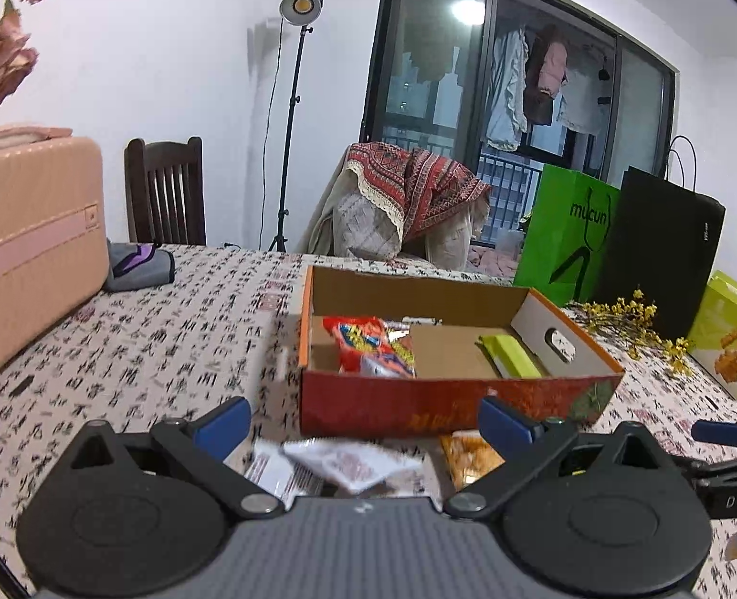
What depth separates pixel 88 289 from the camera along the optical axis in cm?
39.2

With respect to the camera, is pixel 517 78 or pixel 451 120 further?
pixel 517 78

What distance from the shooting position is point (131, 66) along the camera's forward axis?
1.855ft

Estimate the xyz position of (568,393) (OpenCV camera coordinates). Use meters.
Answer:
(0.191, 0.088, 0.293)

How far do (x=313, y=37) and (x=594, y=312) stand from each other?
5.702ft

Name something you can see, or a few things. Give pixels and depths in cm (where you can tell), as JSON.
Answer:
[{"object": "pink suitcase", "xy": [37, 242]}, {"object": "red snack bag", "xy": [368, 344], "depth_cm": 37.6}, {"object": "orange packet", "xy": [469, 456], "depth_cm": 25.0}, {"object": "open red cardboard box", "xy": [416, 403], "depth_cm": 26.9}, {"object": "grey pouch", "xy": [139, 264], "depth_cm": 50.9}, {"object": "lime-green packet", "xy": [510, 357], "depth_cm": 39.7}]

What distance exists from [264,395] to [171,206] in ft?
2.78

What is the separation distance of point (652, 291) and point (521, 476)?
29.72 inches

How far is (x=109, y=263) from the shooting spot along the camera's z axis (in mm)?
448

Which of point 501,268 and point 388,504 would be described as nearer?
point 388,504

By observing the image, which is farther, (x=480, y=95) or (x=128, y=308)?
(x=480, y=95)

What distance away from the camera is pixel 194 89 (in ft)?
3.09

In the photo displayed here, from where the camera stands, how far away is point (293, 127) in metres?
1.58

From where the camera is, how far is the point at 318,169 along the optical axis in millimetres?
1753

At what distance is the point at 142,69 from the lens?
0.62 metres

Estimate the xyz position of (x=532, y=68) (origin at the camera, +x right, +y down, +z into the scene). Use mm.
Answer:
(1294, -1833, 2160)

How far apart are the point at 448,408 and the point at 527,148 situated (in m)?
4.00

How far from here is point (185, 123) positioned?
0.95 meters
